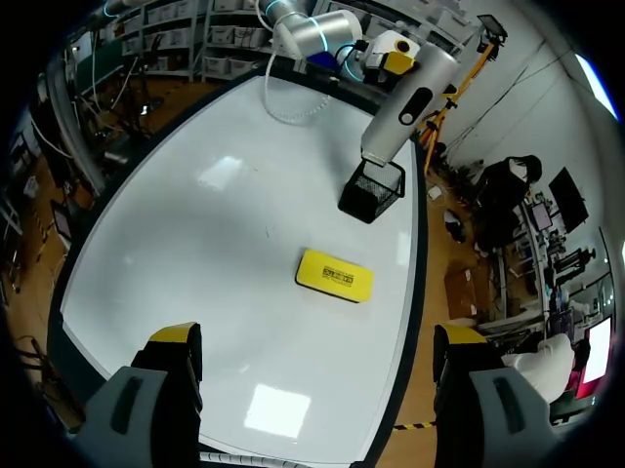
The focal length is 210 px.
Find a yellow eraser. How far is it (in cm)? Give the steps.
Location: (324, 273)
Edge pixels: (299, 264), (371, 288)
Span in pixels = sqrt((371 - 299)^2 + (288 - 264)^2) = 76 px
Real span: about 11.0 cm
Depth = focal length * real span / span in pixels = 210 * 11.0 / 76 = 30.4 cm
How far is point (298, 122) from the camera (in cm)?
44.8
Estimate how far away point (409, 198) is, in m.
0.445
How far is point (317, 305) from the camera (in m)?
0.283
